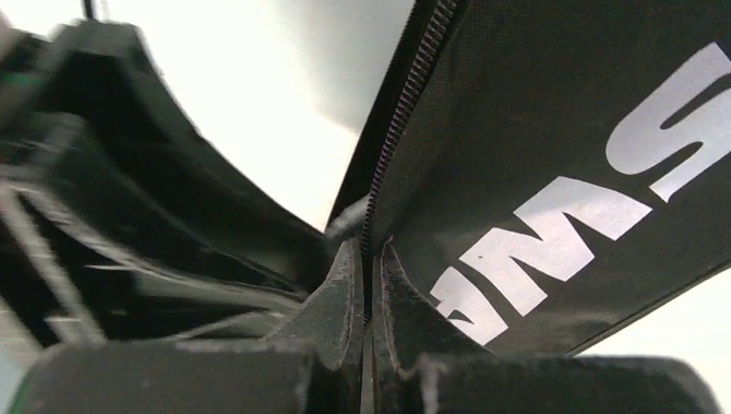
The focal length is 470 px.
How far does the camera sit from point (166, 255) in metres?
0.13

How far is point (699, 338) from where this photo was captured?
0.20 meters

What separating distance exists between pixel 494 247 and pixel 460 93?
2.89 inches

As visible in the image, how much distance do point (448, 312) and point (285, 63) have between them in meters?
0.15

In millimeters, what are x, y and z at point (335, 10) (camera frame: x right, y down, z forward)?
(-14, -90, 215)

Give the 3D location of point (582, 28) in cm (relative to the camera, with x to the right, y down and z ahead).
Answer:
(7.9, -6.4, 16.7)

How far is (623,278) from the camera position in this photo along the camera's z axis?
0.20 metres

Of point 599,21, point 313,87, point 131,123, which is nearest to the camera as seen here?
point 131,123

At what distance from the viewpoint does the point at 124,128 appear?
5.36 inches

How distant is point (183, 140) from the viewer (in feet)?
0.47

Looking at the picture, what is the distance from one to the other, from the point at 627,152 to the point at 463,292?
0.10 m

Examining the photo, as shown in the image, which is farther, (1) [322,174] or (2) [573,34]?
(1) [322,174]

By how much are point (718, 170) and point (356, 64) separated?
153 millimetres

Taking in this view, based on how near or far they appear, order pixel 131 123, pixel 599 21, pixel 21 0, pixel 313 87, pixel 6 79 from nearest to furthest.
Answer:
pixel 6 79 < pixel 131 123 < pixel 599 21 < pixel 313 87 < pixel 21 0

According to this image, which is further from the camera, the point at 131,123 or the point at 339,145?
the point at 339,145

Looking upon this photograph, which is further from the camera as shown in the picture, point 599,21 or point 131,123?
point 599,21

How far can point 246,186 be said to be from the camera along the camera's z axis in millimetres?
164

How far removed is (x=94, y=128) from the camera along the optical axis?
13.3cm

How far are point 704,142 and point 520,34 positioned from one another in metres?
0.08

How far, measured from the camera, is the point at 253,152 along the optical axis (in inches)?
10.67

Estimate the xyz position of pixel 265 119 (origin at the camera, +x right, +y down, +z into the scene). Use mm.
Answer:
(-54, -48, 258)

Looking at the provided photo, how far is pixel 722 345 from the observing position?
0.19m

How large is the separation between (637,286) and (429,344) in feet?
0.54
